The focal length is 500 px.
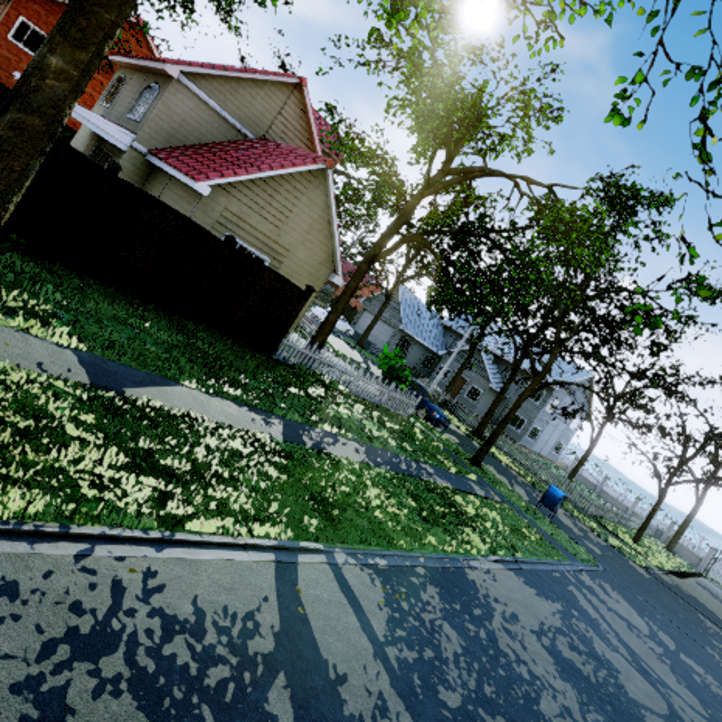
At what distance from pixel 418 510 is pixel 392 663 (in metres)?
5.38

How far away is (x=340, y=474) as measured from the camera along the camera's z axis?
9977 mm

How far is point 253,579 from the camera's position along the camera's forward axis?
5613mm

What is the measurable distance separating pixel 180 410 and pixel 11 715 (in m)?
5.28

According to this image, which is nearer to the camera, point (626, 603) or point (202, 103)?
point (626, 603)

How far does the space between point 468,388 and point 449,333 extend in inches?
349

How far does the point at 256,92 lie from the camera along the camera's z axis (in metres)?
20.0

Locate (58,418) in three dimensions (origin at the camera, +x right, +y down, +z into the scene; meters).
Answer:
(-3.39, 0.63, 5.85)

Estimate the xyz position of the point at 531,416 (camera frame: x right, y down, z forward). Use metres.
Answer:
(15.27, 4.86, 43.64)

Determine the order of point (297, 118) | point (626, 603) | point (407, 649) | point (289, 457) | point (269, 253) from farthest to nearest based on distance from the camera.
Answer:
point (297, 118), point (269, 253), point (626, 603), point (289, 457), point (407, 649)

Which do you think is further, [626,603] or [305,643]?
[626,603]

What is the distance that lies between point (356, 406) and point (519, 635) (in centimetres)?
909

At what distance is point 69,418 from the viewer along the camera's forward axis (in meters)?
6.10

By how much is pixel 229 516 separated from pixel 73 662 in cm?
266

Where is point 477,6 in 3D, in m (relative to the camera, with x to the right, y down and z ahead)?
(1.48, -4.47, 5.94)

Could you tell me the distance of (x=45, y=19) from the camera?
27347mm

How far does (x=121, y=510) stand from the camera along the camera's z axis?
5.37m

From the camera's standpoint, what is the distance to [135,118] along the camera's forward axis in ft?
62.7

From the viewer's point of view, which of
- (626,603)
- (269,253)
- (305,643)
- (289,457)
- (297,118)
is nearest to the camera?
(305,643)

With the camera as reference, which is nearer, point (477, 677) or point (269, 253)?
point (477, 677)

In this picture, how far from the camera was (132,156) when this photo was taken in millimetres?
18607

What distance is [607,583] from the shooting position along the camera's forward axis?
16140 mm

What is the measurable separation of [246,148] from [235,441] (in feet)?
47.6
